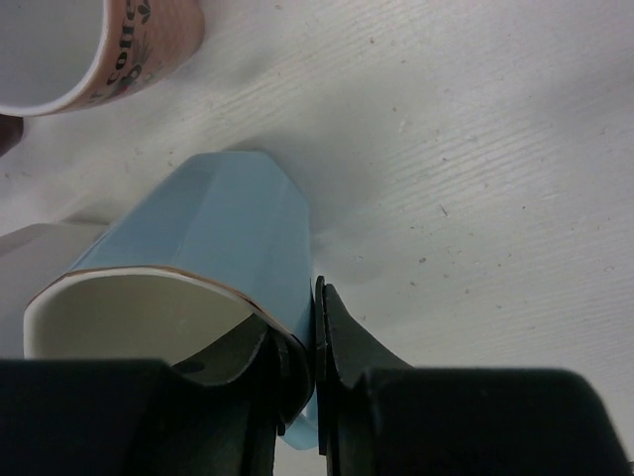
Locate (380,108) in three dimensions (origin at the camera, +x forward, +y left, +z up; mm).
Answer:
(182, -27, 62)

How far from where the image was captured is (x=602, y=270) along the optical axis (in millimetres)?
201

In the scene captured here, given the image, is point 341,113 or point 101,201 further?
point 101,201

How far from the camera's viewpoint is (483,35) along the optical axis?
6.44 inches

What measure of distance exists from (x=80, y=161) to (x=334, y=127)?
14.4 cm

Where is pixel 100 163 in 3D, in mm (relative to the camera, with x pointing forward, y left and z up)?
(213, 124, 43)

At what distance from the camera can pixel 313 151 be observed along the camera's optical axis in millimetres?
194

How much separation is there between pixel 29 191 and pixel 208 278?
0.197 meters

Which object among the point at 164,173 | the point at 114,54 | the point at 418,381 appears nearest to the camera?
the point at 418,381

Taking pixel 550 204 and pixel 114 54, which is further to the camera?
pixel 550 204

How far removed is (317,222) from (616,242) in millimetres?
153

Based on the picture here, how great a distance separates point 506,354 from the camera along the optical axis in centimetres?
23.1

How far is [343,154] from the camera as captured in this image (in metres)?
0.193

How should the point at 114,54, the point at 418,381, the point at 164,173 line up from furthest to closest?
1. the point at 164,173
2. the point at 114,54
3. the point at 418,381

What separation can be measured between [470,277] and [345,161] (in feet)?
0.308

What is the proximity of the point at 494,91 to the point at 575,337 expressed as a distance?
5.82 inches

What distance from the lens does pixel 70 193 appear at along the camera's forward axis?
224 mm

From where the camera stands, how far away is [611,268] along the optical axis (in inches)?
7.87

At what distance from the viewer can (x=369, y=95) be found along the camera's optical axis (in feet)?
0.590

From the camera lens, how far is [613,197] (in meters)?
0.185

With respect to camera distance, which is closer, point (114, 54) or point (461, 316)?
point (114, 54)

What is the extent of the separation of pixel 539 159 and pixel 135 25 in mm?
174

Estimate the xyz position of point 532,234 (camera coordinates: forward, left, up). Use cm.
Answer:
(19.8, -10.8, 0.3)
